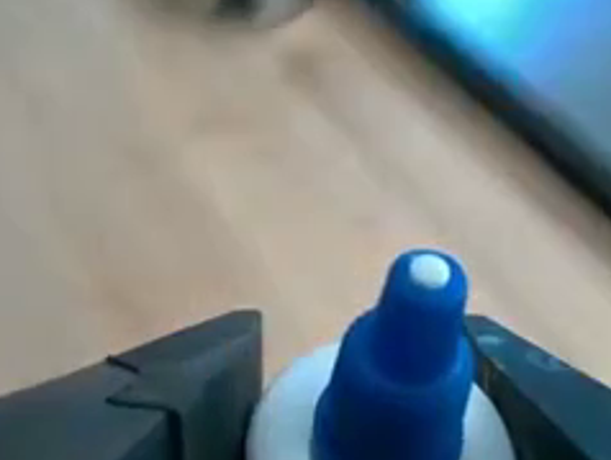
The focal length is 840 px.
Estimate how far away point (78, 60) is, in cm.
45.3
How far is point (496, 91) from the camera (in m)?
0.492
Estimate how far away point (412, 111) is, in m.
0.480
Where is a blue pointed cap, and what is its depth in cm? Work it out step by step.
Position in the image: (388, 415)
Opposite edges: (331, 370), (471, 392)
Size in pixels = sqrt((471 - 331)^2 + (392 - 370)^2) = 142 px
Actual size ≈ 1.2 cm
Distance from the camera = focal length * actual size / size in pixels = 840 * 1.2 / 142 = 7.1 cm
